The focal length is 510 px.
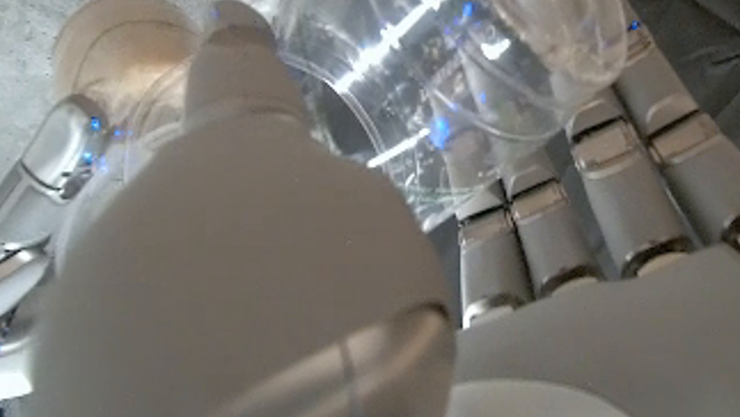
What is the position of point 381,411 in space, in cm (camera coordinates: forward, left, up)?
(5.1, -0.2, -1.7)

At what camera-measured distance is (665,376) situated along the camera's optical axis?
0.05 m

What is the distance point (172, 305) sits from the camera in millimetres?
55

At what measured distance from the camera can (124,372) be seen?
0.176 feet

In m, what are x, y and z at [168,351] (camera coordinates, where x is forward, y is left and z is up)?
(0.053, 0.017, -0.011)

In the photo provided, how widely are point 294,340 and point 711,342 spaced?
46mm

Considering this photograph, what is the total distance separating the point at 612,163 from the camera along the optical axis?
100mm

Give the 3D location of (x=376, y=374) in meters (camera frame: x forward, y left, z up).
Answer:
(0.050, -0.001, -0.014)

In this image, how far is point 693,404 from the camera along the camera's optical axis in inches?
1.99

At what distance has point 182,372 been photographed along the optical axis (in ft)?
0.17

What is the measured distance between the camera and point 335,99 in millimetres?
114

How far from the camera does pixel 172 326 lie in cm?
5.4

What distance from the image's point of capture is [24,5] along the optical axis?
2.986ft
